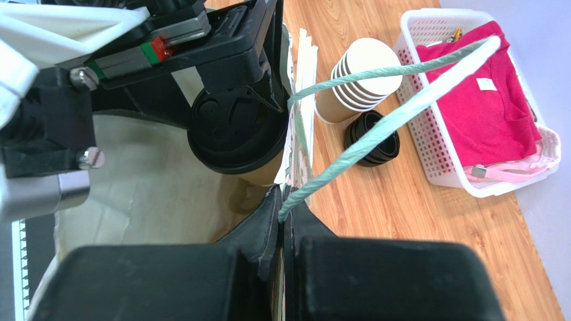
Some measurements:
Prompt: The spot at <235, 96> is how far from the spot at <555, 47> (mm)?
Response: 636 millimetres

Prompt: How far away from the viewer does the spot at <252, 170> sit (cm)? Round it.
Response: 22 centimetres

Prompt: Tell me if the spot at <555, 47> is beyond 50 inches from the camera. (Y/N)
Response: N

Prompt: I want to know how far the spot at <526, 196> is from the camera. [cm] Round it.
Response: 61 centimetres

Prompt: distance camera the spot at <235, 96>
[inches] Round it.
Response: 9 inches

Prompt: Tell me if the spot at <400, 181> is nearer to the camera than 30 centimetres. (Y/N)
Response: N

